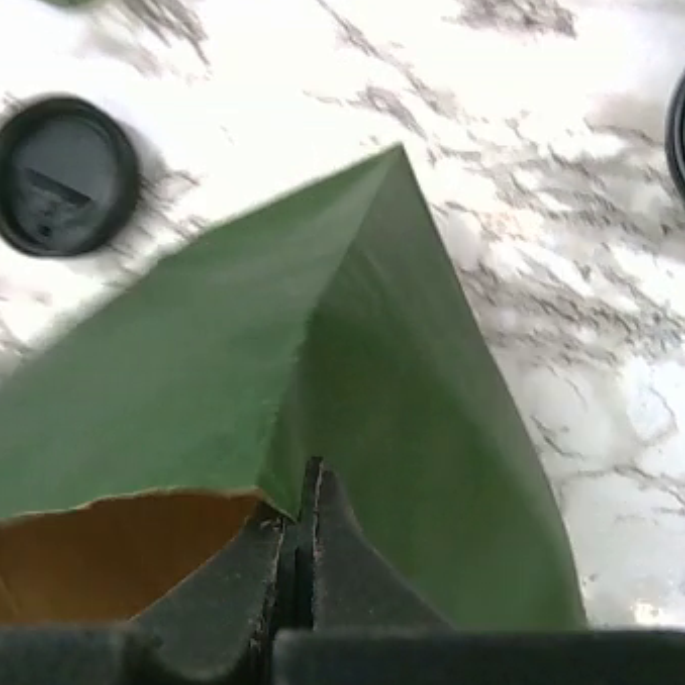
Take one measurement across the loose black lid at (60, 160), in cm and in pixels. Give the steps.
Real size ~ 9.1 cm
Opposite edges: (60, 95), (60, 257)
Size in pixels = 257 - 95 = 162 px
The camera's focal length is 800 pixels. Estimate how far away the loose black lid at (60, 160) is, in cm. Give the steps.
Distance = focal length * real size / size in pixels = 800 * 9.1 / 162 = 44.9 cm
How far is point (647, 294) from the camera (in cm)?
39.4
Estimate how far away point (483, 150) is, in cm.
41.2
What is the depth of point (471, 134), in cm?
41.4
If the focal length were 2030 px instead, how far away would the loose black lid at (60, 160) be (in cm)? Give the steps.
Distance = focal length * real size / size in pixels = 2030 * 9.1 / 162 = 114.0 cm
